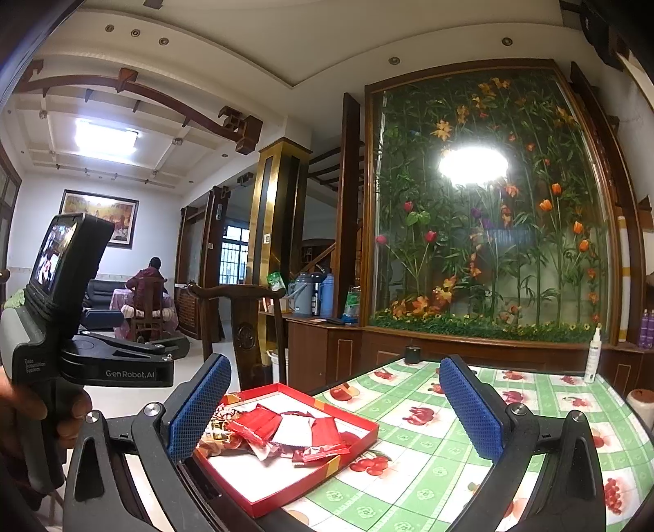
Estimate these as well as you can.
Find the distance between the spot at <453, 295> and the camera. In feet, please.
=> 4.9 feet
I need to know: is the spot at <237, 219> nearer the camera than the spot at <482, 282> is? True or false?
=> false
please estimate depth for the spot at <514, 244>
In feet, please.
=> 4.1 feet
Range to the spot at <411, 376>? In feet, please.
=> 2.4 feet
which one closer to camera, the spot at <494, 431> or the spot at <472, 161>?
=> the spot at <494, 431>
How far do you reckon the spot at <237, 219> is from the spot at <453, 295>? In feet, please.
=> 15.0 feet
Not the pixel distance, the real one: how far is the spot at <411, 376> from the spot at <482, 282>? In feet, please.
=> 3.2 feet
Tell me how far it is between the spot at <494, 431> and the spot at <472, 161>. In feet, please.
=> 6.0 feet
